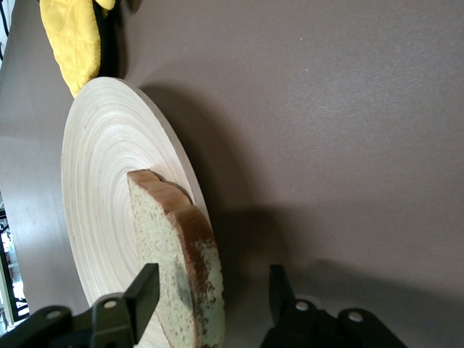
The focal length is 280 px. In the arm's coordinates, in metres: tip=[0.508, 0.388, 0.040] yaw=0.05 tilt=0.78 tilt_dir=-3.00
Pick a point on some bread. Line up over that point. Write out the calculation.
Bread: pixel (177, 254)
Spot straight below the gripper: (215, 277)
Gap right in the picture ≈ -0.009 m
Gap up in the picture ≈ 0.017 m
Picture right, in the arm's axes = (cos(yaw), sin(yaw)) = (cos(0.05), sin(0.05)) = (0.999, 0.050)
Picture up, in the arm's axes = (-sin(yaw), cos(yaw)) = (-0.050, 0.999)
Move = gap right · picture right + gap up · picture up = -0.009 · (0.999, 0.050) + 0.017 · (-0.050, 0.999) = (-0.010, 0.017) m
New position = tip + move = (0.508, 0.388) + (-0.010, 0.017) = (0.498, 0.405) m
Distance to move = √((-0.010)² + 0.017²) = 0.01972 m
Lined up before moving (within 0.02 m)? 0.01972 < 0.02, so yes
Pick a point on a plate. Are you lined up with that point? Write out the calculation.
Plate: pixel (102, 180)
Spot straight below the gripper: (215, 277)
Gap right in the picture ≈ -0.224 m
Gap up in the picture ≈ 0.023 m
Picture right, in the arm's axes = (cos(yaw), sin(yaw)) = (cos(0.05), sin(0.05)) = (0.999, 0.050)
Picture up, in the arm's axes = (-sin(yaw), cos(yaw)) = (-0.050, 0.999)
Move = gap right · picture right + gap up · picture up = -0.224 · (0.999, 0.050) + 0.023 · (-0.050, 0.999) = (-0.225, 0.012) m
New position = tip + move = (0.508, 0.388) + (-0.225, 0.012) = (0.283, 0.400) m
Distance to move = √((-0.225)² + 0.012²) = 0.225 m
Lined up (within 0.02 m)? 0.225 ≥ 0.02, so no
